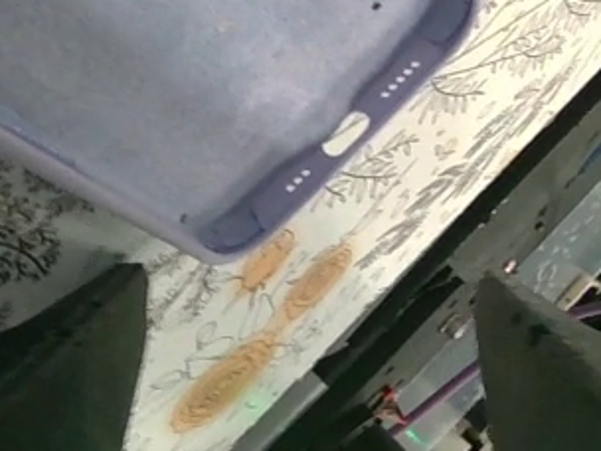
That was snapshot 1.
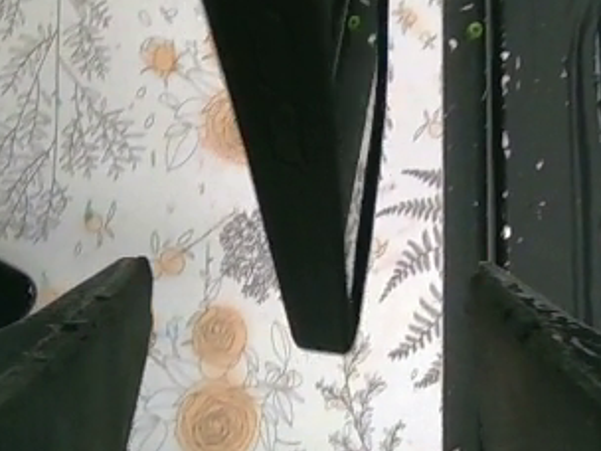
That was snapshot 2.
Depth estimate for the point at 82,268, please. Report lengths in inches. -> 14.7in
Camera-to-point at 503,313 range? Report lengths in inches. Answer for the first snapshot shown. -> 5.0in
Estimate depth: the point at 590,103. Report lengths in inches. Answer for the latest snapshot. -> 17.0in
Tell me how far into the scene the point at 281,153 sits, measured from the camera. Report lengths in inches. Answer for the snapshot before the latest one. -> 6.2in
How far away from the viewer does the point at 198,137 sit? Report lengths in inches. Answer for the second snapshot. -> 15.4in
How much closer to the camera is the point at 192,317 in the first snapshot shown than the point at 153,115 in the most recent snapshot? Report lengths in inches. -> 7.9in
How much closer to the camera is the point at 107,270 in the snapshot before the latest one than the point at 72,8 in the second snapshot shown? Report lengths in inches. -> 9.6in
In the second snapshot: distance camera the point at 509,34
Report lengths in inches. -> 16.9in
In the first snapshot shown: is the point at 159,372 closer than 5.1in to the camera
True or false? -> false
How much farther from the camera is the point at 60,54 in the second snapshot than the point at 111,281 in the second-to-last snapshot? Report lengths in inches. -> 9.9in
